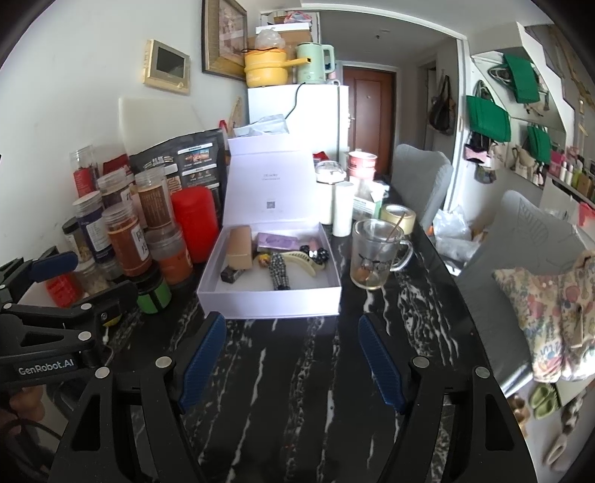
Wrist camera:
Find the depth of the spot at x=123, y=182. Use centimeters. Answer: 30.9 centimeters from the camera.
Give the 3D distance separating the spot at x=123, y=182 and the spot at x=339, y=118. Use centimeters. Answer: About 103.6 centimeters, straight-line.
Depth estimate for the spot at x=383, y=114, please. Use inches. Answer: 130.7 inches or so.
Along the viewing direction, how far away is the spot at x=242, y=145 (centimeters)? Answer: Depth: 57.2 centimeters.
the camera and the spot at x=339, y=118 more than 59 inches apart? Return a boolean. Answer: false
